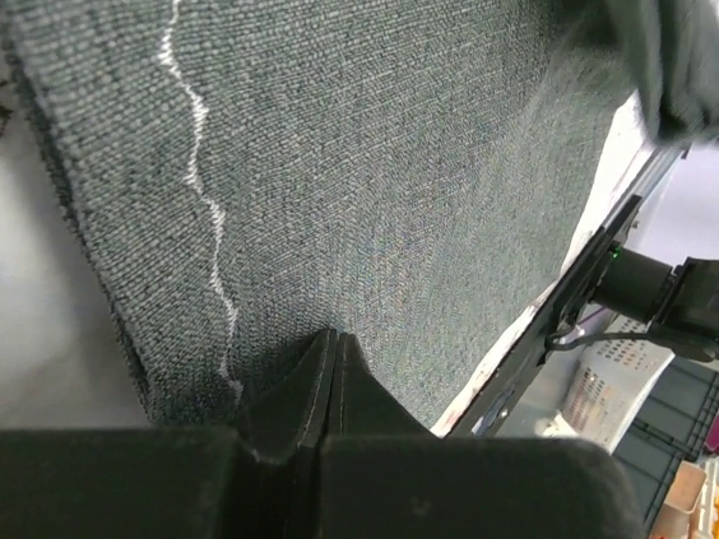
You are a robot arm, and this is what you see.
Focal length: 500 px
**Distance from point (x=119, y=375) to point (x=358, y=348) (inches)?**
2.2 inches.

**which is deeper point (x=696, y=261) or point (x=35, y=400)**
Point (x=696, y=261).

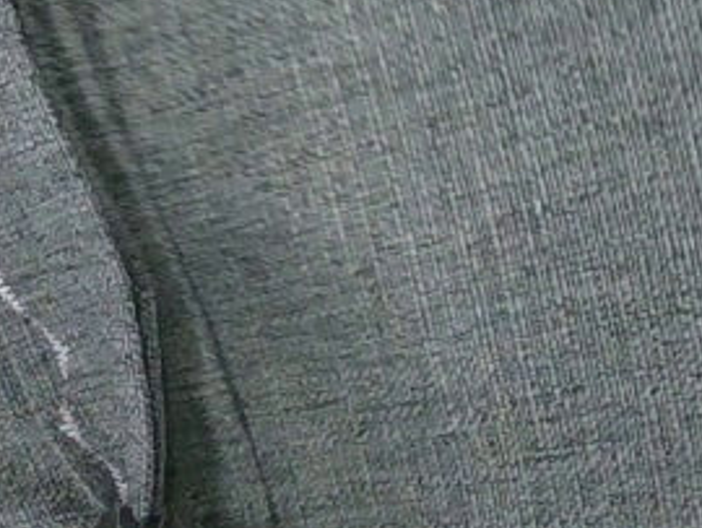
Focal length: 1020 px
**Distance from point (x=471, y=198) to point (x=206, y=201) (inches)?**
1.5 inches.

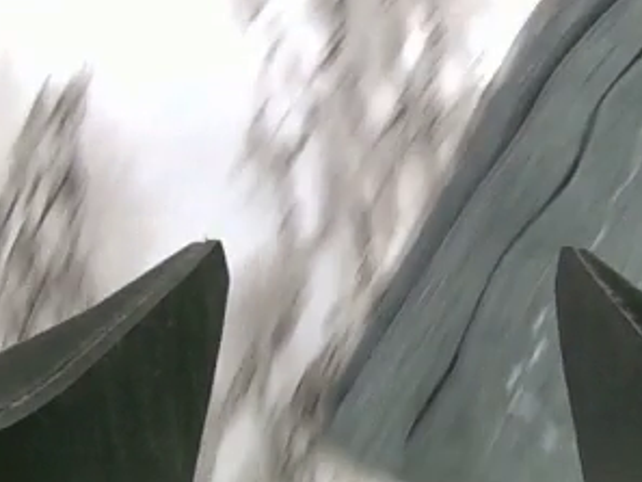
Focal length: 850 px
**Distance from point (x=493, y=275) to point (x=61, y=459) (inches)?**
6.0 inches.

